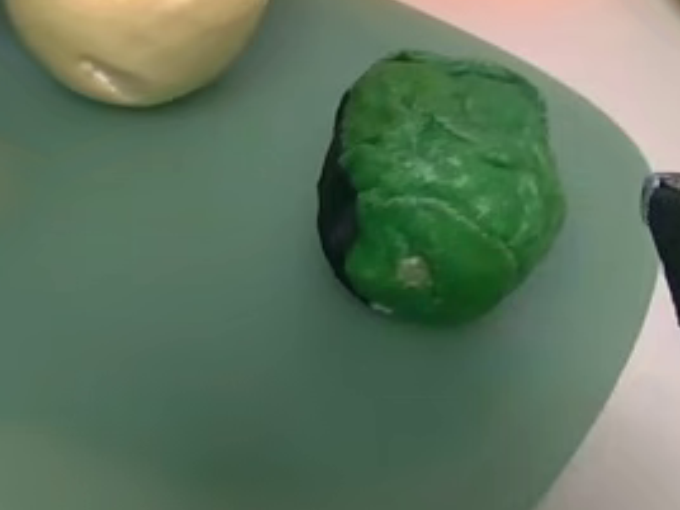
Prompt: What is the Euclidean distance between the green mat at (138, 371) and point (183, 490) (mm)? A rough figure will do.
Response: 29 mm.

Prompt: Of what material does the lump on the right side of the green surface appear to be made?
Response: It appears to be made of a soft modelling material, such as clay or dough.

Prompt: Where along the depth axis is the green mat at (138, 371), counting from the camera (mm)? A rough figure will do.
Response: 214 mm.

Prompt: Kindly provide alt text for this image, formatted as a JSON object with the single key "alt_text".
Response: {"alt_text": "A wrinkled green and black lump and a partly visible pale rounded object on a muted green surface"}

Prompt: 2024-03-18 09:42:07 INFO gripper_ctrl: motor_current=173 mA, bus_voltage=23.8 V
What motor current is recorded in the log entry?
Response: 173 mA

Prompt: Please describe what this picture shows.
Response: The picture shows a wrinkled green lump with a dark left side resting on a muted green surface, with a smooth, pale yellowish rounded object partly visible at the upper left and a dark object at the right edge.

